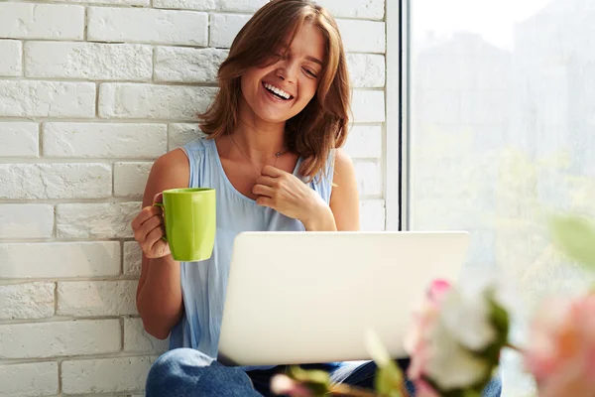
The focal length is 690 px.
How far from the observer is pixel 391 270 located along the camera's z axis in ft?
3.56

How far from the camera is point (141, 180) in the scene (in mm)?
1679

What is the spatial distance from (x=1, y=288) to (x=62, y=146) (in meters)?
0.36

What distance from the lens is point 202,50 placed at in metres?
1.70

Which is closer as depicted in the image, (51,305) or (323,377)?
(323,377)

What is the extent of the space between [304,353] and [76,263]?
723mm

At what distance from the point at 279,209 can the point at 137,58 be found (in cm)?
50

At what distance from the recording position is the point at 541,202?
4.72 ft

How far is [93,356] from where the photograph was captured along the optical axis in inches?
66.0

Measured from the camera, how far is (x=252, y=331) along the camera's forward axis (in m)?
1.12

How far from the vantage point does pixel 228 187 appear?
1.69 m

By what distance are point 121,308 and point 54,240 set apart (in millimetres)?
228

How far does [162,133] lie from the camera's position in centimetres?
169

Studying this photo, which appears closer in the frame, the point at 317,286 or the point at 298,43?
the point at 317,286

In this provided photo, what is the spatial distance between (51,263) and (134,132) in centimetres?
37

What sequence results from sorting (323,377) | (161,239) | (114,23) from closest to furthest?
(323,377)
(161,239)
(114,23)

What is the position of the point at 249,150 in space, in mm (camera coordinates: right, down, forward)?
(-123, -123, 1762)

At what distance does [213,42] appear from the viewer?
1703 mm

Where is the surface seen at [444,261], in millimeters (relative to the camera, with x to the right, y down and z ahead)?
(237, 101, 1110)

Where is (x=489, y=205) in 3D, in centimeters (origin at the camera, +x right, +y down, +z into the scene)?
(45, 2, 160)

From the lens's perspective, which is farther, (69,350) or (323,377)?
(69,350)

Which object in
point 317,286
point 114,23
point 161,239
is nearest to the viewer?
point 317,286

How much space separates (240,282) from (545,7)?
86 cm
